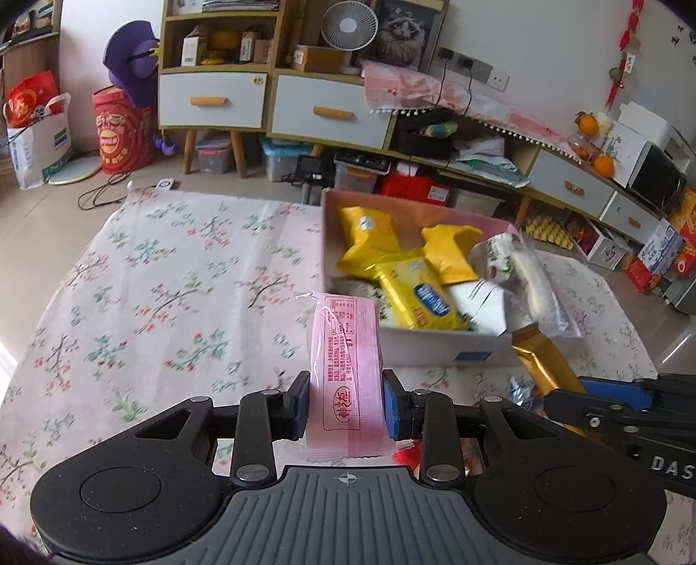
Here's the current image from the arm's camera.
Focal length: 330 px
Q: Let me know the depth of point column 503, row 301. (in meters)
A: The depth is 0.247 m.
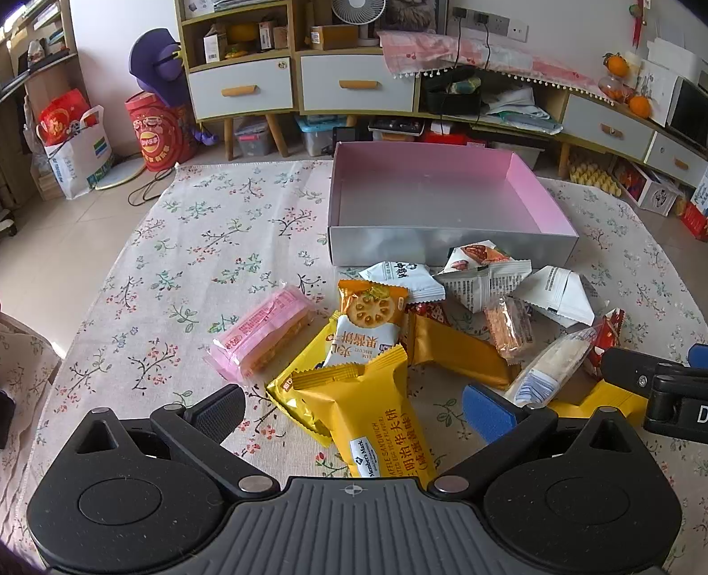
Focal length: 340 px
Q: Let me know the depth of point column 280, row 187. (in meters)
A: The depth is 0.421 m.
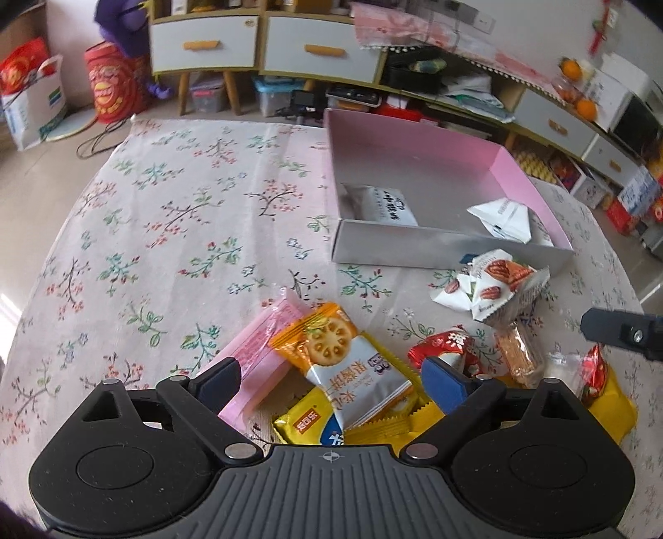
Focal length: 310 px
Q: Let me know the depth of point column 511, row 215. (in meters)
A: The depth is 0.251 m.
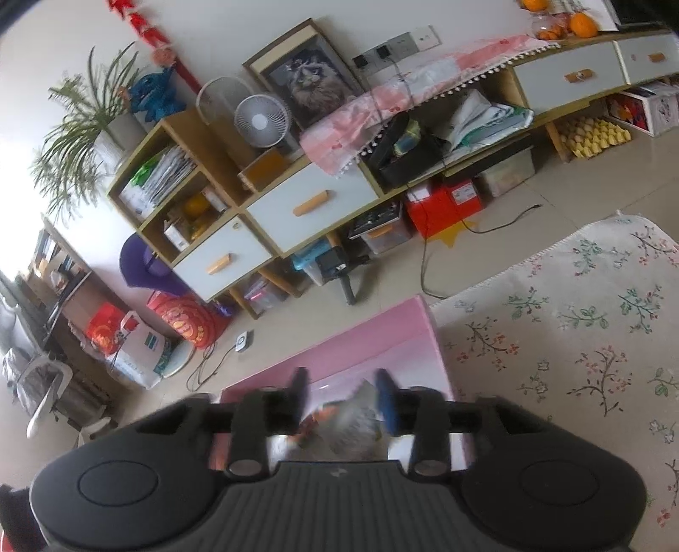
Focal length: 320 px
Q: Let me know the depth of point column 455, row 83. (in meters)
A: The depth is 0.664 m.
